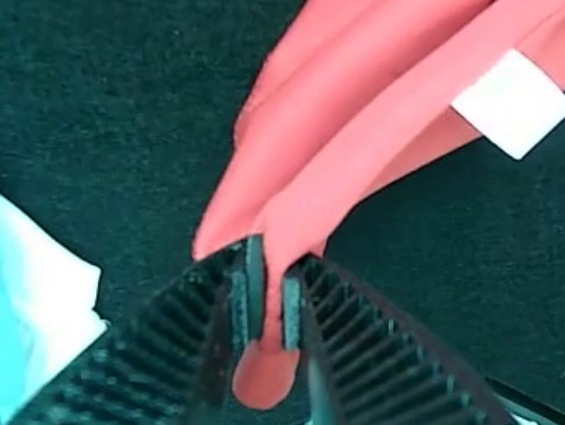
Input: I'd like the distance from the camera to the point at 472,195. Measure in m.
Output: 0.179 m
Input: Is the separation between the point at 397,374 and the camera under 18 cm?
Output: Yes
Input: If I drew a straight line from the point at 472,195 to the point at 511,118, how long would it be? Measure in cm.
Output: 3.8 cm
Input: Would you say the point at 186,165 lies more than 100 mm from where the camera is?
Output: Yes
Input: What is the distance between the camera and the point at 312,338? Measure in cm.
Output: 11.1 cm
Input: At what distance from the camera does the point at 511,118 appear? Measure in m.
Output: 0.145 m
